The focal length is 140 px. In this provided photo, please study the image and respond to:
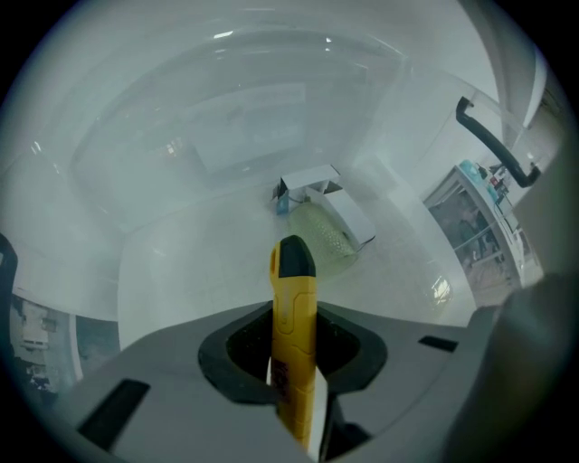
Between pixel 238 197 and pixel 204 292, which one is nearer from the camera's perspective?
pixel 204 292

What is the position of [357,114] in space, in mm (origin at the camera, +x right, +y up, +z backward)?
(132, 231, -202)

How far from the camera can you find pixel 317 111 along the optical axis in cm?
18.9

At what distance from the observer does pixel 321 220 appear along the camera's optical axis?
0.548 feet

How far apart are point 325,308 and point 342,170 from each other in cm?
32.5

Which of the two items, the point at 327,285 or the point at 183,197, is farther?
the point at 183,197

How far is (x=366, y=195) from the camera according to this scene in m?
0.28

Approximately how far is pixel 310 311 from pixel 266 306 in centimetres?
3.4

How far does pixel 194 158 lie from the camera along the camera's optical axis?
0.617 feet

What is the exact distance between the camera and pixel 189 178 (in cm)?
21.2

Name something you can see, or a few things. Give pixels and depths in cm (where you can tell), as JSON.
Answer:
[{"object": "clear box", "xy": [244, 136]}, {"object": "yellow utility knife", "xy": [295, 307], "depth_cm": 8.1}]

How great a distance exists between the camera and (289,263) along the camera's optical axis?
94 millimetres

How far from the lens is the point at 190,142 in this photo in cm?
16.2

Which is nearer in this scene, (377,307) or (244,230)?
(377,307)

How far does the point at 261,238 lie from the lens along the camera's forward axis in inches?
9.11

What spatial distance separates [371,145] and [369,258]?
265mm

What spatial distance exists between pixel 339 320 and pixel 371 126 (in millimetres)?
357

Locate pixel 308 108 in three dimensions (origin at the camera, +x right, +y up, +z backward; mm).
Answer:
(30, 207, -181)
